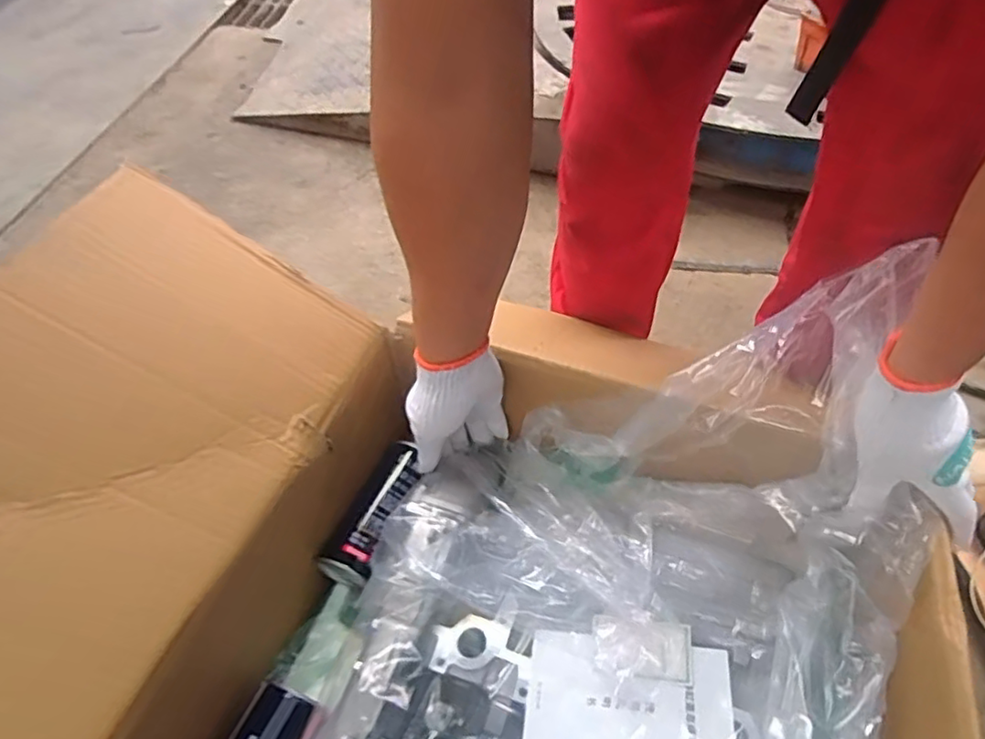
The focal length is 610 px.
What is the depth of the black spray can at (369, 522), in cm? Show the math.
Edges: (407, 441), (337, 581)
Real span ≈ 16.2 cm
Span in the image = √((407 − 337)² + (581 − 441)²) = 157 px
Depth = focal length × real span ÷ span in the image = 610 × 16.2 ÷ 157 = 62.9 cm
